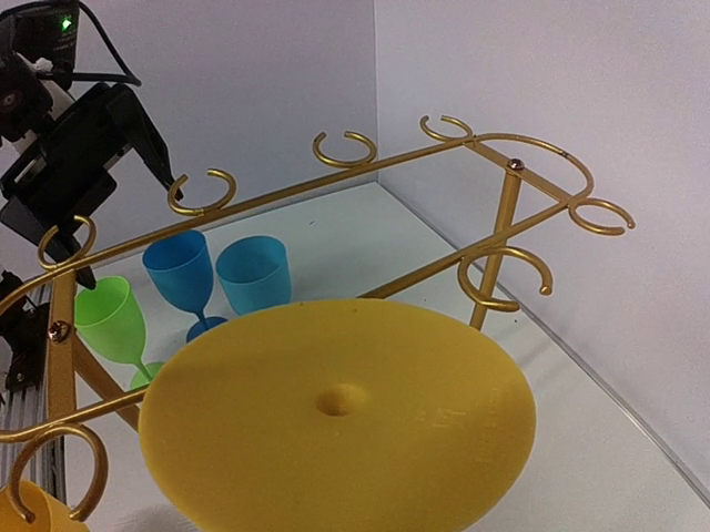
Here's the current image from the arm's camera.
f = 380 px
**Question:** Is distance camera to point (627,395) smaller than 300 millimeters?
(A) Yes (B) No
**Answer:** (B) No

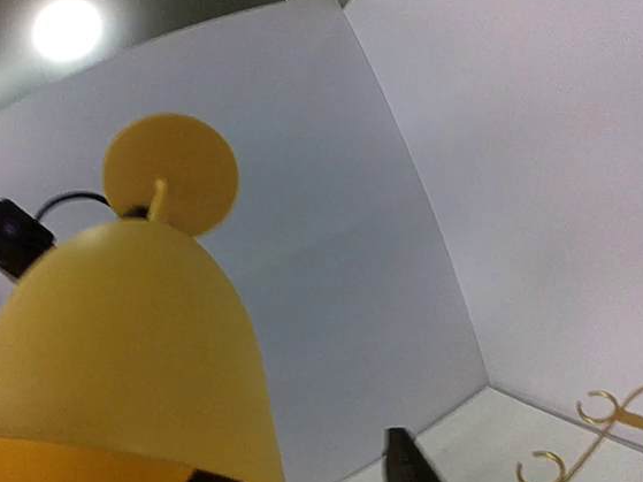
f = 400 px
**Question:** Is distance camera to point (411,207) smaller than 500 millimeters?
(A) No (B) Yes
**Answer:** (A) No

